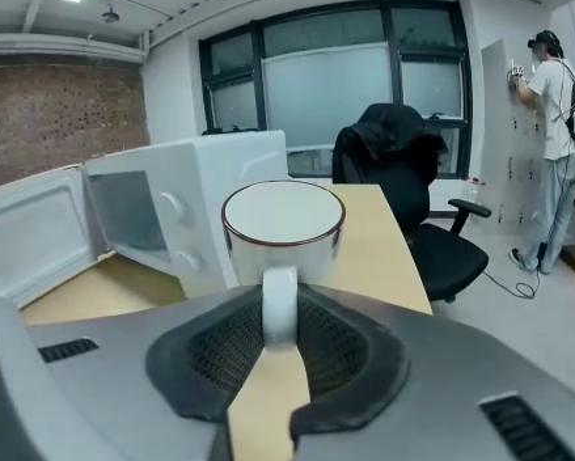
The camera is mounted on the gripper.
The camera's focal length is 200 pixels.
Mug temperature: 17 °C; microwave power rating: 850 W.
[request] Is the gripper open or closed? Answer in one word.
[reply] Closed
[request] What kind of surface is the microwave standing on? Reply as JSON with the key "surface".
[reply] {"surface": "light wooden table"}
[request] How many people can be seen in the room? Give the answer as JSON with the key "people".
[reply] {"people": 1}
[request] Which is closer: point (x=352, y=25), the black office chair at (x=404, y=170)?
[reply] the black office chair at (x=404, y=170)
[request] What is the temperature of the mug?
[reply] The mug's temperature is 17 °C.
[request] Need depth of point (x=443, y=59) from the camera. A rough figure will do.
[reply] roughly 1.4 meters
[request] I'd like the distance from the camera to point (x=434, y=39). A rough figure will do.
[reply] roughly 1.4 meters
